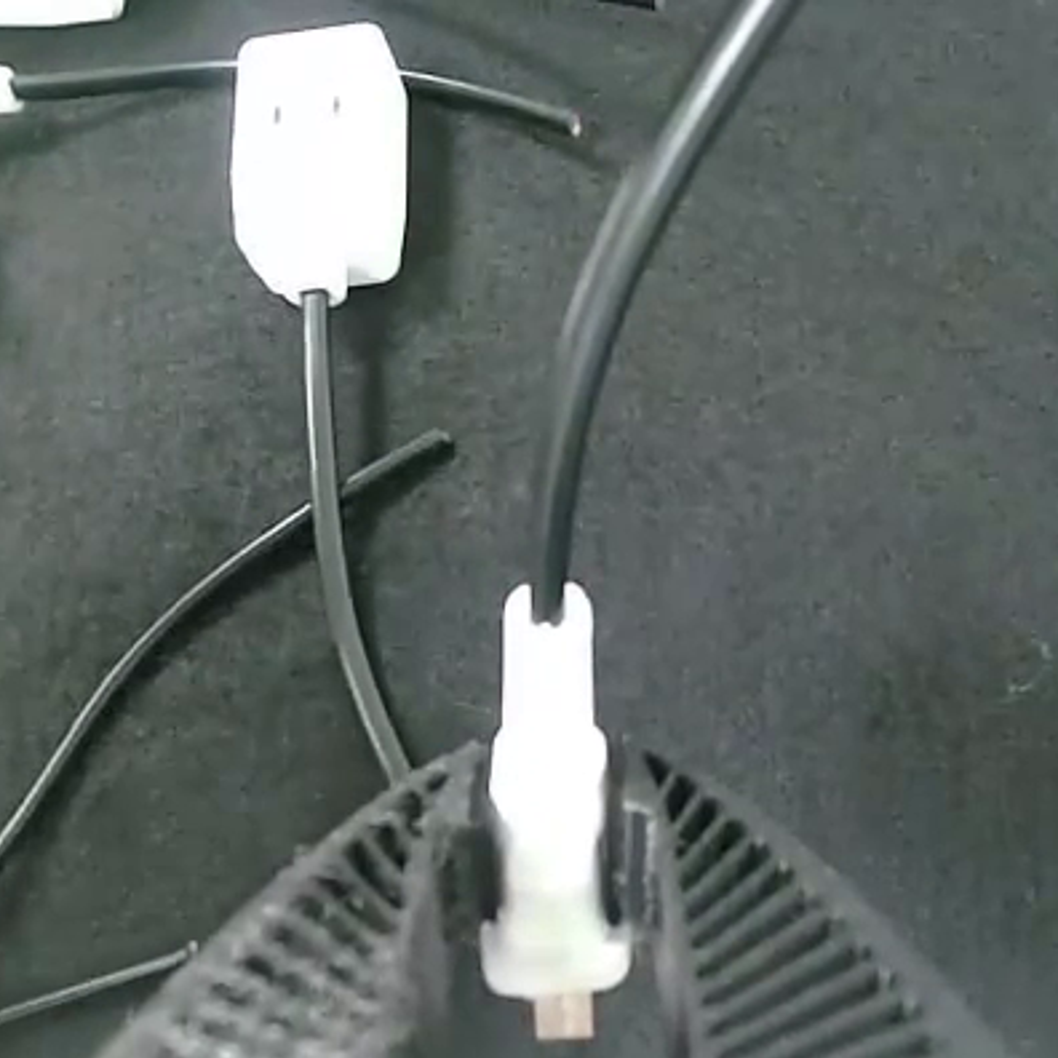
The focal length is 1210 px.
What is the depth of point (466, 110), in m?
0.247
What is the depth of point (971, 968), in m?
0.184
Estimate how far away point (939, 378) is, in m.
0.213
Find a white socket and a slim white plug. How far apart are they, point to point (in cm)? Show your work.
White socket: at (319, 158), depth ≈ 22.4 cm
Slim white plug: at (546, 805), depth ≈ 12.3 cm
Gap across the image ≈ 11.5 cm
Depth gap = 22.4 - 12.3 = 10.1 cm
Straight-line distance = √(gap across the image² + depth gap²) = √(11.5² + 10.1²) = 15.3 cm
